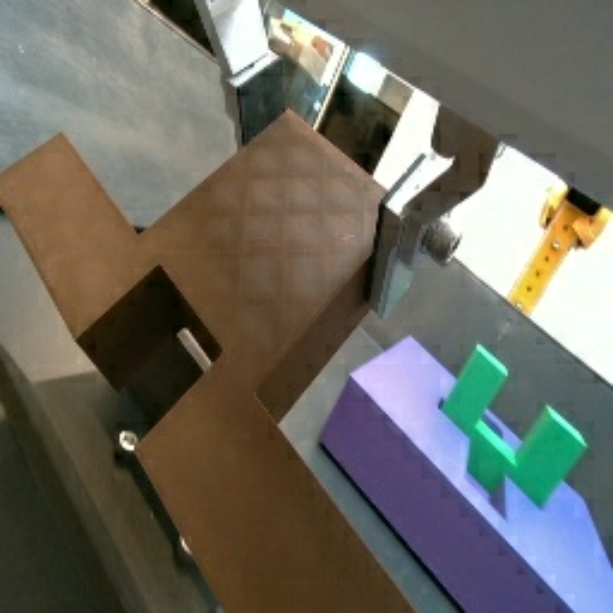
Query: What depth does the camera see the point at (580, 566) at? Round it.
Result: Around 28 centimetres.
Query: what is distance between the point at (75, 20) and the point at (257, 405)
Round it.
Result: approx 39 centimetres
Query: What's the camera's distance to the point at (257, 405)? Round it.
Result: Roughly 9 centimetres.
